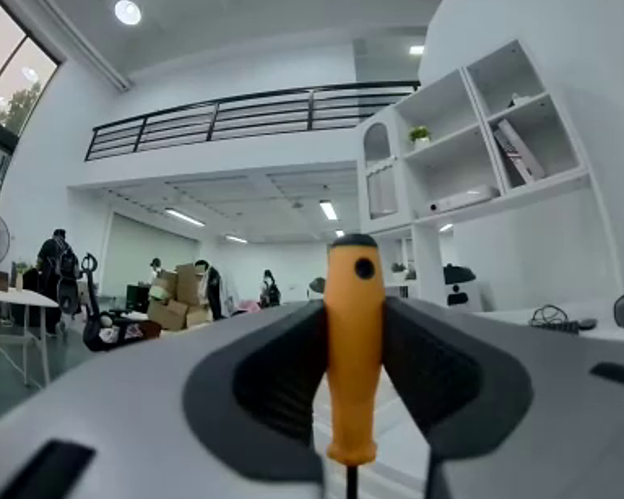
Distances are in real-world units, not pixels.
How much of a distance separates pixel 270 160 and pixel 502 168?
2.670 meters

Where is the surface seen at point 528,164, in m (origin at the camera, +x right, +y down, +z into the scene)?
(0.736, -0.248, 0.606)

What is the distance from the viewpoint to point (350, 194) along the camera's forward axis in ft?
13.303

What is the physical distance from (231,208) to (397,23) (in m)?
4.605

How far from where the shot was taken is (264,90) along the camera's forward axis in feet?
10.829

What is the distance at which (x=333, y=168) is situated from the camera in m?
2.964

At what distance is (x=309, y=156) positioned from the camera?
9.224 ft

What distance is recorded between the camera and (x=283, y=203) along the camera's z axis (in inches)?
174.09

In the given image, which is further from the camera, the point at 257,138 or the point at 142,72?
the point at 142,72

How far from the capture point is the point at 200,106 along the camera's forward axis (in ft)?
11.093

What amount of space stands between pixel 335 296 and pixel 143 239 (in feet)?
21.165

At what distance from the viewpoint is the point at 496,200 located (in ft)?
2.324

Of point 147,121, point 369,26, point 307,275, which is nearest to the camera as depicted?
point 369,26

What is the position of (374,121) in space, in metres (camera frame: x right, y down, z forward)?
(0.337, -0.698, 1.185)

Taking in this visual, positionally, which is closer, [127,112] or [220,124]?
[220,124]

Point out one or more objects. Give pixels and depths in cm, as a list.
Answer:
- screwdriver [355, 345]: 11.6 cm

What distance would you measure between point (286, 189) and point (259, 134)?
1046 millimetres

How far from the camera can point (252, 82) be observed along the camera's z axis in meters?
3.365
